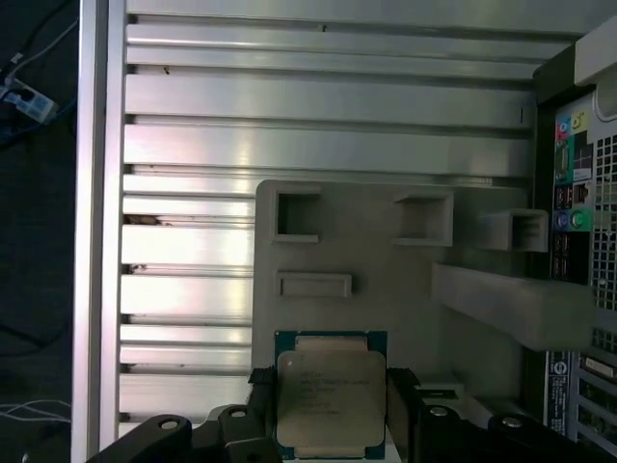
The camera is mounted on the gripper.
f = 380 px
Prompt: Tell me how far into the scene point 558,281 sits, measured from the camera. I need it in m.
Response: It's 0.283 metres away.

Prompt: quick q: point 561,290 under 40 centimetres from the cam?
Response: Yes.

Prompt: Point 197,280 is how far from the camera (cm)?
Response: About 30.2 centimetres from the camera.

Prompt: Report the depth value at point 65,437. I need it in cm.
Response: It's 109.6 centimetres away.

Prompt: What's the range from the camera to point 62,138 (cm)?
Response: It's about 106.8 centimetres away.

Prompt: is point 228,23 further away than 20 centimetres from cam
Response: Yes.

